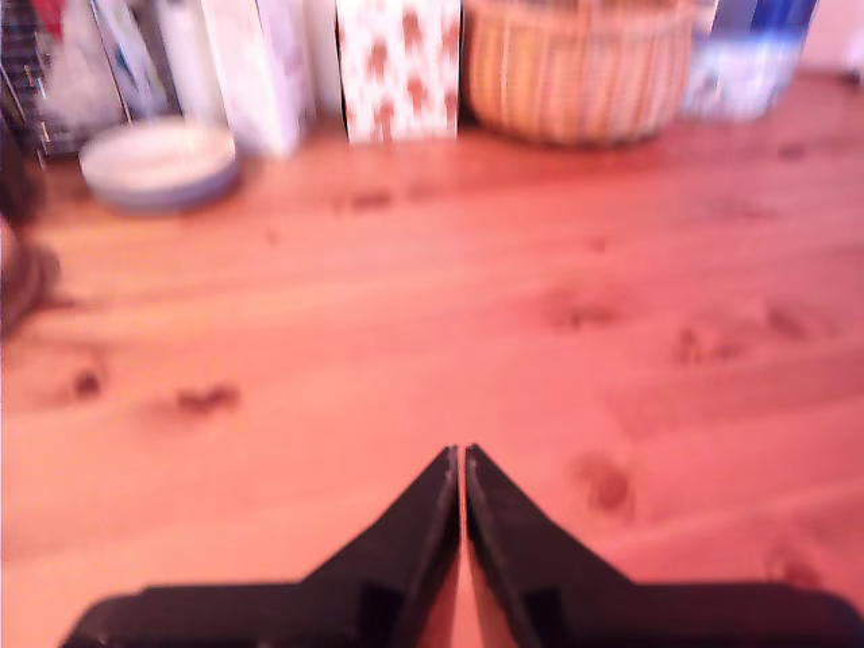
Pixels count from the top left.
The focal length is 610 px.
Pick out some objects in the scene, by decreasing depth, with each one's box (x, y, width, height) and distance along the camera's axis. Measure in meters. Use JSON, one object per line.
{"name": "blue and white container", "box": [683, 0, 135, 120], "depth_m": 0.607}
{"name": "white patterned box", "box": [336, 0, 126, 143], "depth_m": 0.573}
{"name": "wicker basket", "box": [466, 0, 227, 144], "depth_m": 0.544}
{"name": "white bowl", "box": [80, 117, 156, 80], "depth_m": 0.544}
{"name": "white carton", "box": [202, 0, 113, 155], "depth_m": 0.530}
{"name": "black wire basket", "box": [0, 0, 128, 157], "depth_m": 0.521}

